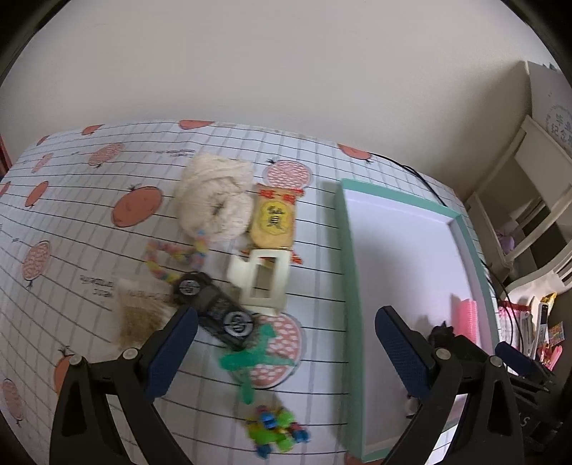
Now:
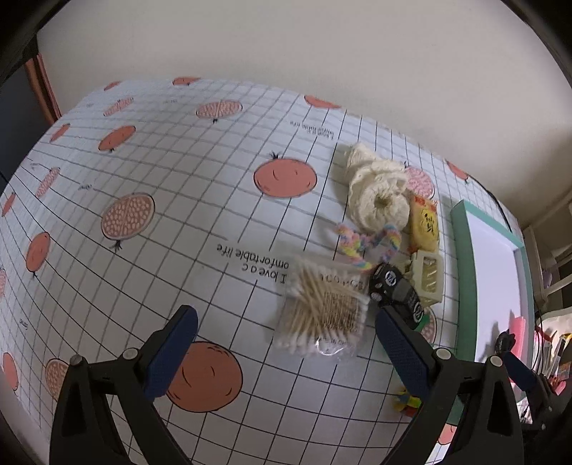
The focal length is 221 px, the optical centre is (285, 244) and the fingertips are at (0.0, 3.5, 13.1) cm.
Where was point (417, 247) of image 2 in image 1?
[255, 247]
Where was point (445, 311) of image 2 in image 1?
[320, 317]
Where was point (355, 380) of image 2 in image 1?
[186, 397]
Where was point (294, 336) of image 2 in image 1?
[114, 346]
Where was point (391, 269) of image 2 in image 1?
[193, 277]
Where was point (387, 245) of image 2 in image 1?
[198, 252]
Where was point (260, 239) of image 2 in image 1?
[107, 266]
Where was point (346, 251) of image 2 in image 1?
[149, 265]
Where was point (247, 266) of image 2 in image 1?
[96, 290]
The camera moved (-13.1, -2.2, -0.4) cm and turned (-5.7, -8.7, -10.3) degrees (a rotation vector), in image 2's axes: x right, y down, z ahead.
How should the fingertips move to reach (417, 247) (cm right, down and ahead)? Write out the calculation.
In image 1: (255, 247)
Lens distortion: too large to triangulate
Depth: about 19.7 cm
Right of the camera: about 13.6 cm
Down from the camera: about 0.3 cm
Offset = (right, down, depth) - fingertips = (13.6, 0.3, 19.7) - (0.0, 3.5, 13.1) = (13.6, -3.2, 6.6) cm
Between the fingers? no
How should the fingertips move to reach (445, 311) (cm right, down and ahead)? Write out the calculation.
In image 1: (320, 317)
Lens distortion: too large to triangulate
Depth: about 18.9 cm
Right of the camera: about 17.9 cm
Down from the camera: about 7.5 cm
Offset = (right, down, depth) - fingertips = (17.9, 7.5, 18.9) - (0.0, 3.5, 13.1) = (17.9, 4.0, 5.8) cm
Between the fingers? no
